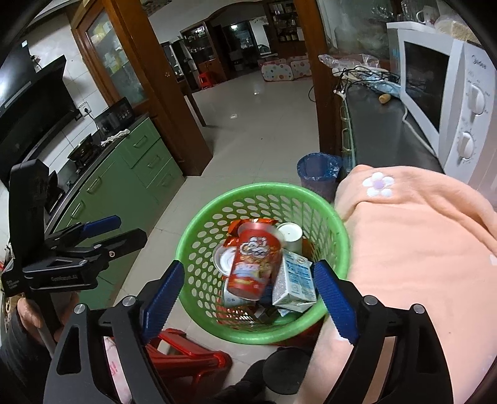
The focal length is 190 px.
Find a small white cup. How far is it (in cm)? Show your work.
Location: (290, 233)
Edges: (289, 251), (291, 222)
Apparent size = √((291 − 289)² + (251 − 222)²) = 29 px
Real size ≈ 5.8 cm
Depth = focal length × real size ÷ apparent size = 190 × 5.8 ÷ 29 = 38.0 cm
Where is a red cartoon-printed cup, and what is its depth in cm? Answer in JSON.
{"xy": [253, 264], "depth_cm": 28.4}
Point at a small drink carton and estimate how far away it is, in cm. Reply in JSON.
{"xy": [294, 281], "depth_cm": 28.7}
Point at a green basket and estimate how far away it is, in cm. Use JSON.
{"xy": [199, 245], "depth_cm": 34.2}
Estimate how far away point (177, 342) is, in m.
0.666
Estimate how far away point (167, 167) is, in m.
1.483
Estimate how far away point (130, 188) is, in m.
1.187
